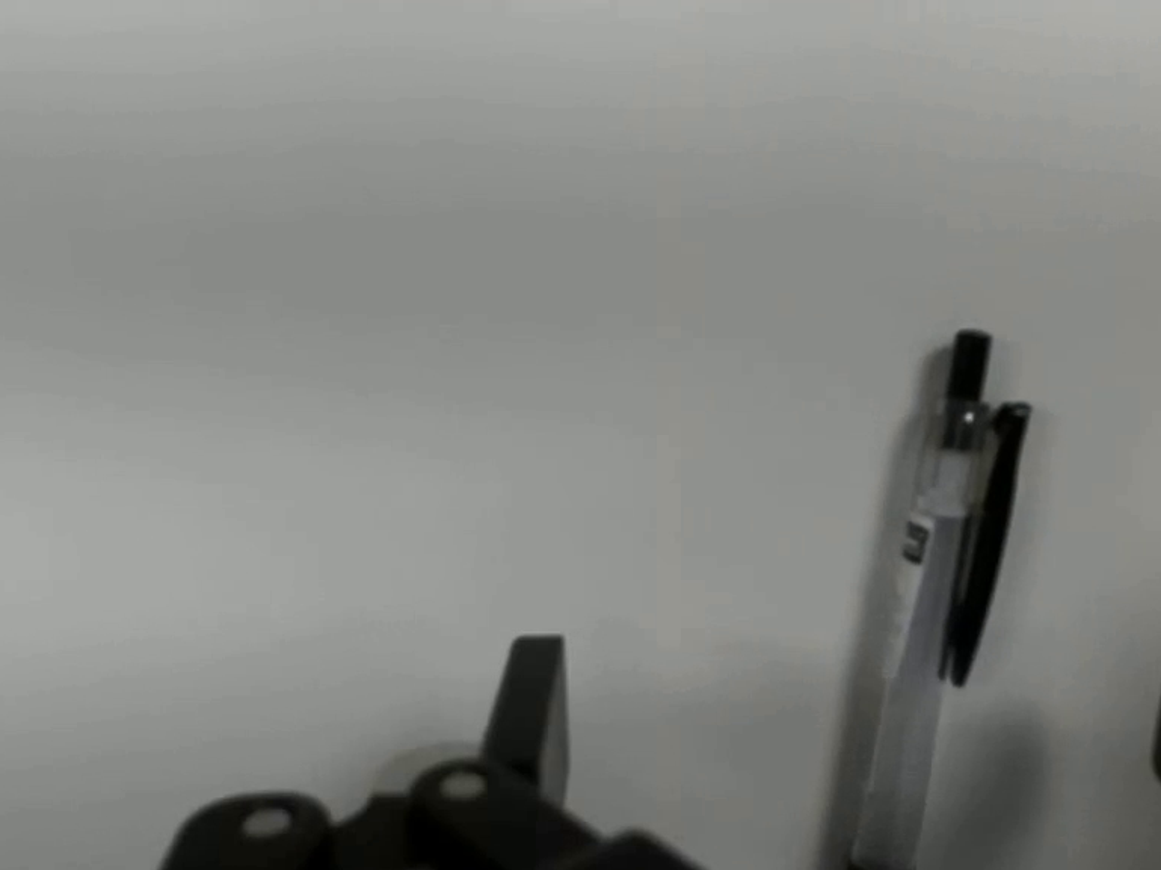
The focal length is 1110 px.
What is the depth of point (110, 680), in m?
0.20
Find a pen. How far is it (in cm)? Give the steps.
Position in the image: (962, 488)
Opposite edges: (892, 616), (979, 635)
Size in the image = √((979 − 892)² + (635 − 616)²) = 89 px
Real size ≈ 1.4 cm
Distance from the camera = focal length × real size / size in the image = 1110 × 1.4 / 89 = 17.5 cm
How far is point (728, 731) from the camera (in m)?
0.19
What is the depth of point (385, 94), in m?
0.17
